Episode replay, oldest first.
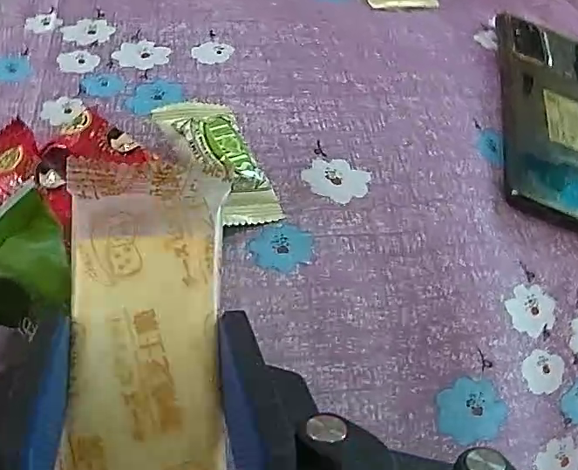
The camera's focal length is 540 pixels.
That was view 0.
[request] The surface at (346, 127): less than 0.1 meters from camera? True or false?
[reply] False.
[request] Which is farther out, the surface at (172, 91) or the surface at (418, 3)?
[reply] The surface at (418, 3) is further.
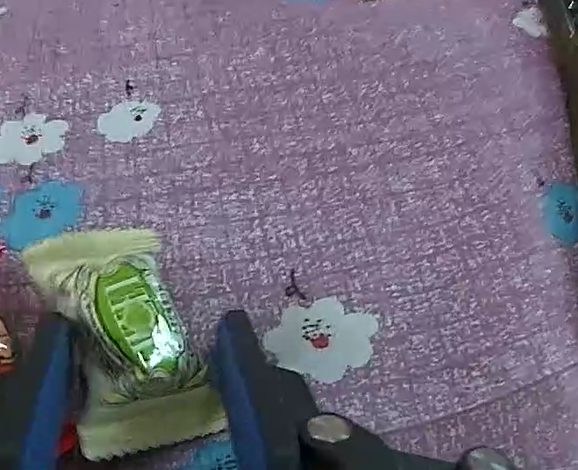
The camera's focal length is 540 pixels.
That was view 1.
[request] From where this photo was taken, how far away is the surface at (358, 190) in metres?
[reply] Approximately 0.155 meters.
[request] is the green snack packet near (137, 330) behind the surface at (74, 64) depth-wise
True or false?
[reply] False.
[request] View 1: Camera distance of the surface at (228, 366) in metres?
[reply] The surface at (228, 366) sits about 0.103 meters away.
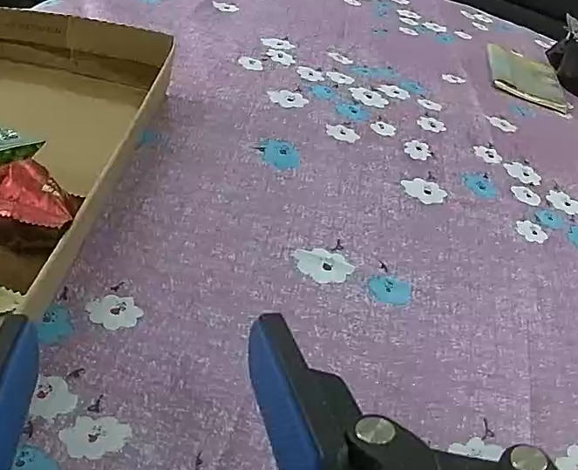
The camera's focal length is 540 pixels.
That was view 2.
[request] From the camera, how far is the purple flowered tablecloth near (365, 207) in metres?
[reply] 0.282 meters from the camera.
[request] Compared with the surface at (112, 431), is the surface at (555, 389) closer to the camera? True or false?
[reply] False.
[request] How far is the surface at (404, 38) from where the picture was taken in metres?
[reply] Approximately 0.498 meters.
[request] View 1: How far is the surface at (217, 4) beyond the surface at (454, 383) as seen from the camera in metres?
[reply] Roughly 0.079 meters farther from the camera.
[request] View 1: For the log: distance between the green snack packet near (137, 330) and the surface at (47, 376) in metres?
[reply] Best guess: 0.025 meters.
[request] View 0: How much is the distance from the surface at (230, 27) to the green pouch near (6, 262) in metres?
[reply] That's roughly 0.185 meters.
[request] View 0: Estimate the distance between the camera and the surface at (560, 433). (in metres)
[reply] Maybe 0.164 meters.
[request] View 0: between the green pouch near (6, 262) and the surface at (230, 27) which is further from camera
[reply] The surface at (230, 27), I'd say.
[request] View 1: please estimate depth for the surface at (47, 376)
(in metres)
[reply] 0.088 meters or so.
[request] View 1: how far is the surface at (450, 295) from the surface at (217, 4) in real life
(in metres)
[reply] My estimate is 0.146 meters.
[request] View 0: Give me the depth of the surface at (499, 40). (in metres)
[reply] Roughly 0.297 meters from the viewpoint.
